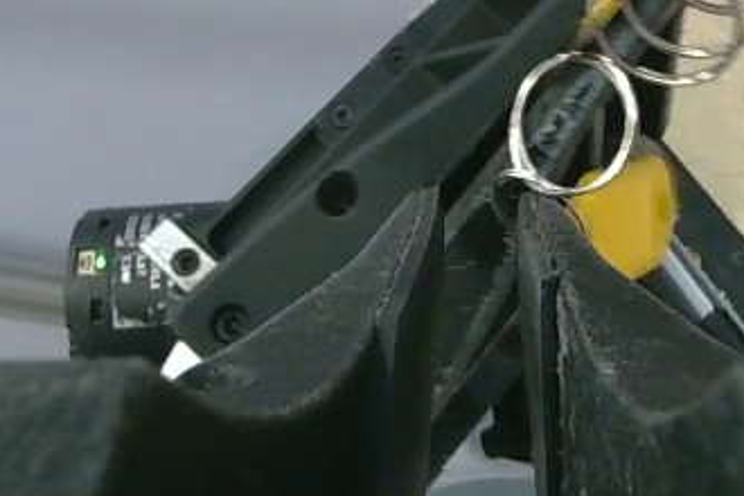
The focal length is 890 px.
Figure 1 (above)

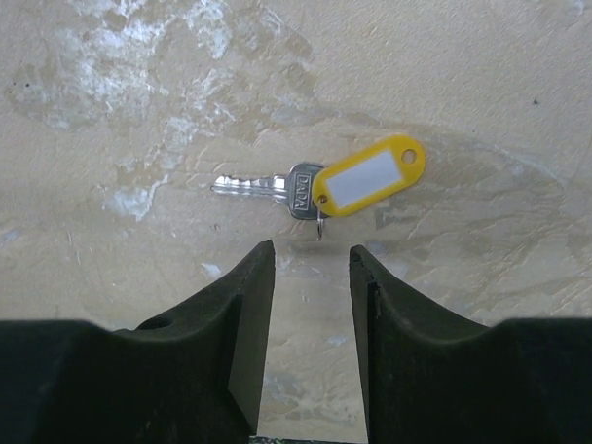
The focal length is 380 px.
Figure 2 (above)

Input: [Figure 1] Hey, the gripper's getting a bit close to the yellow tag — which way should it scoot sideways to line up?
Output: Right.
